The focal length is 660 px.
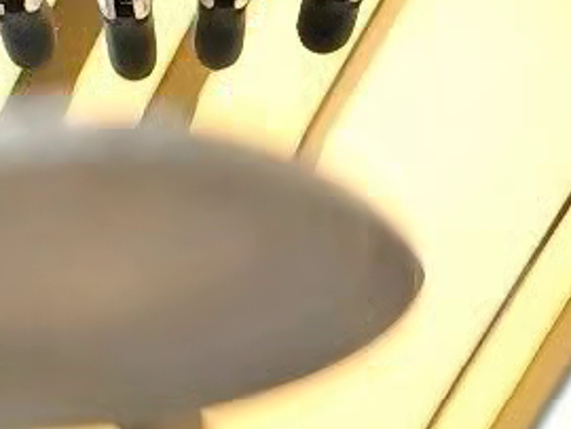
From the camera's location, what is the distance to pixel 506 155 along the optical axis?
86.0 centimetres

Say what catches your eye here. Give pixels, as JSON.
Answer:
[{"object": "plate", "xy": [146, 271]}]

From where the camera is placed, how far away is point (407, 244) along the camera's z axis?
11.43 inches

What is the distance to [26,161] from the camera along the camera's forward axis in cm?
19.1

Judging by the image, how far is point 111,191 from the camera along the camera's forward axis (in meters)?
0.221
